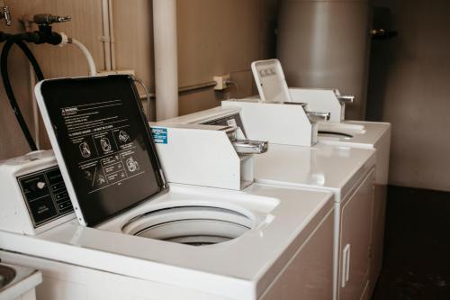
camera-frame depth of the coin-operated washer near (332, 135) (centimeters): 333.5
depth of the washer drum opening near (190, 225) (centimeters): 236.0
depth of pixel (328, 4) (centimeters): 395.5
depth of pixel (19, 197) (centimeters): 196.9
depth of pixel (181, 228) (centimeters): 235.6
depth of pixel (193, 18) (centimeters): 341.1
